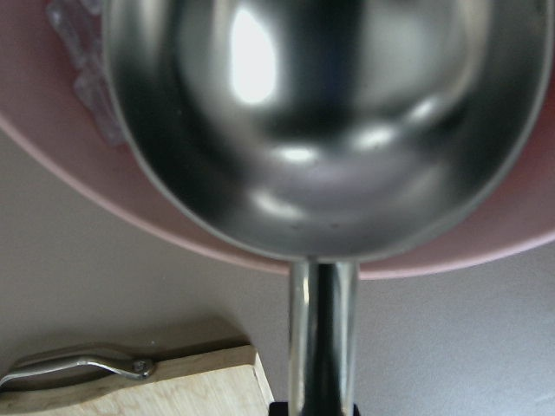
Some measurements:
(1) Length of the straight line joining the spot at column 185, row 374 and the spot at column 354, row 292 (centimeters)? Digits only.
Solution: 16.4
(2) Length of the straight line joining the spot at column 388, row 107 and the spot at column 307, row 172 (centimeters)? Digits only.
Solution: 2.4
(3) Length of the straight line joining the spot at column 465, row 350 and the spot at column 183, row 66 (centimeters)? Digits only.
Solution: 23.4
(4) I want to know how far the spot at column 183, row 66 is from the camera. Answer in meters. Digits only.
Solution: 0.092
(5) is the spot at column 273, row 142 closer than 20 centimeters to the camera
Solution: yes
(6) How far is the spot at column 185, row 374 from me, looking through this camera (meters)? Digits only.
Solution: 0.224
